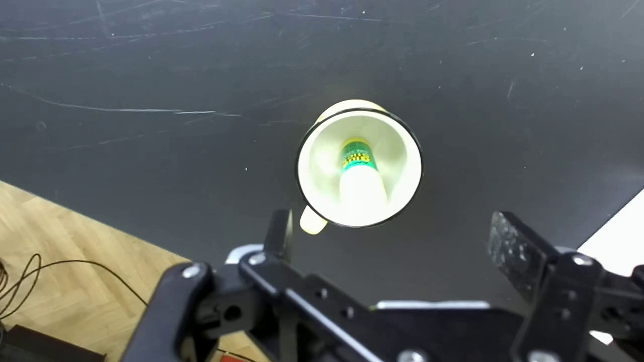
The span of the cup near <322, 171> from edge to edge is 0.094 metres.
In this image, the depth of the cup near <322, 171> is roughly 0.297 metres.
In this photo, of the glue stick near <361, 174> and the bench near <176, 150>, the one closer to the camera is the glue stick.
